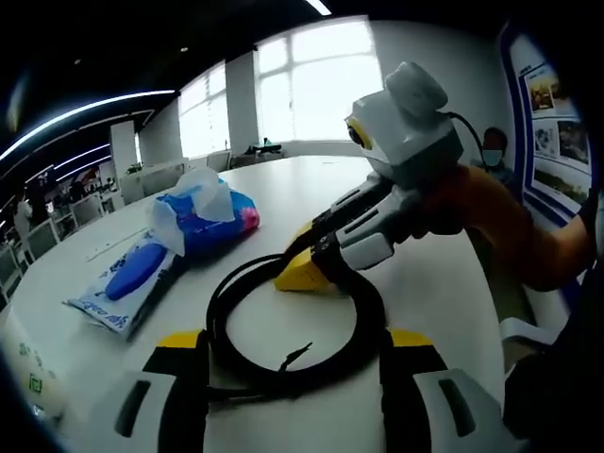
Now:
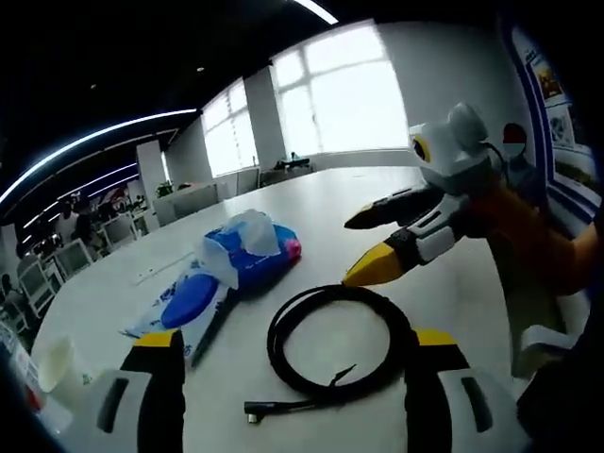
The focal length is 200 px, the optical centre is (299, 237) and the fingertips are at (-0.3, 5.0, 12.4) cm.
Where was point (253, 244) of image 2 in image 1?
[205, 208]
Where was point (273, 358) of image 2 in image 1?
[212, 334]
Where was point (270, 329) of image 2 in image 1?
[212, 299]
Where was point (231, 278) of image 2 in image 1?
[178, 244]
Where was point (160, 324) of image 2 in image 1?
[105, 295]
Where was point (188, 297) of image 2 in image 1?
[135, 267]
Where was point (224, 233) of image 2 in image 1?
[176, 196]
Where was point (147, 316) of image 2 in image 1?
[93, 287]
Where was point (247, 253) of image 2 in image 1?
[197, 217]
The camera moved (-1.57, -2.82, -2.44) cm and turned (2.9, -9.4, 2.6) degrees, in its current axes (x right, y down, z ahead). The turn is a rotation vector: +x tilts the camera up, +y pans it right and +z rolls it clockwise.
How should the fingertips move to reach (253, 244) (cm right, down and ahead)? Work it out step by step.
In image 1: (205, 208)
Lens distortion: too large to triangulate
Estimated depth ≈ 25.0 cm
Right of the camera ≈ -5.9 cm
Down from the camera ≈ 0.9 cm
From the fingertips = (right, down, depth) − fingertips = (-5.9, 0.9, 25.0) − (-0.3, 5.0, 12.4) = (-5.6, -4.1, 12.6) cm
Between the fingers? no
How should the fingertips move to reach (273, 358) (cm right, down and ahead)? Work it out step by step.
In image 1: (212, 334)
Lens distortion: too large to triangulate
Estimated depth ≈ 14.5 cm
Right of the camera ≈ -2.2 cm
Down from the camera ≈ 10.1 cm
From the fingertips = (right, down, depth) − fingertips = (-2.2, 10.1, 14.5) − (-0.3, 5.0, 12.4) = (-1.9, 5.1, 2.1) cm
Between the fingers? no
